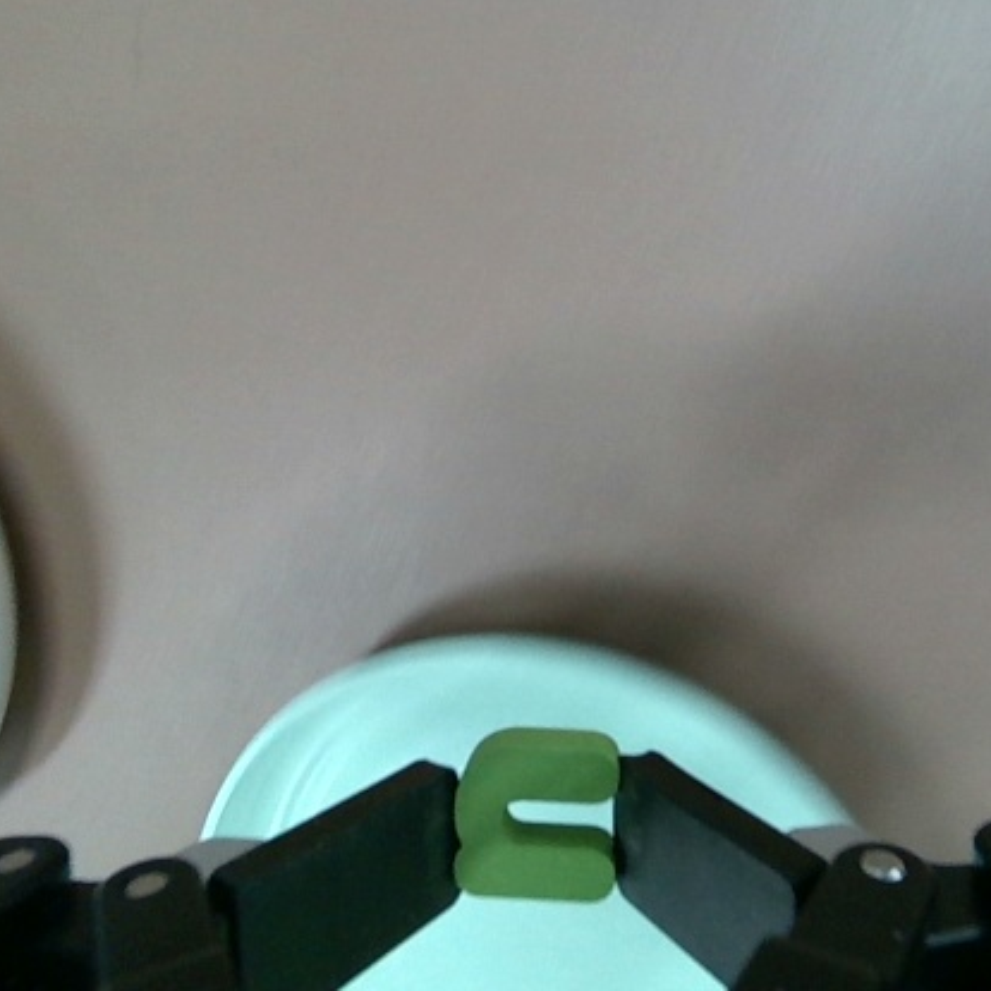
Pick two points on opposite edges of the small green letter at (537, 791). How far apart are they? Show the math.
Real size ≈ 2.5 cm
Endpoints: (532, 896), (540, 731)
Size in the image = sqrt((540 - 532)^2 + (896 - 731)^2) = 165 px
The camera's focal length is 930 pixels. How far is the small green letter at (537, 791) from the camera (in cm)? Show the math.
Distance = focal length * real size / size in the image = 930 * 2.5 / 165 = 14.1 cm
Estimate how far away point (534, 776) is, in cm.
14.1
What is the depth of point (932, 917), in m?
0.099
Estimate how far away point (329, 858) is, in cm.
11.3
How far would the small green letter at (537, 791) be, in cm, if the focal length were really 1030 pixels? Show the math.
Distance = focal length * real size / size in the image = 1030 * 2.5 / 165 = 15.6 cm
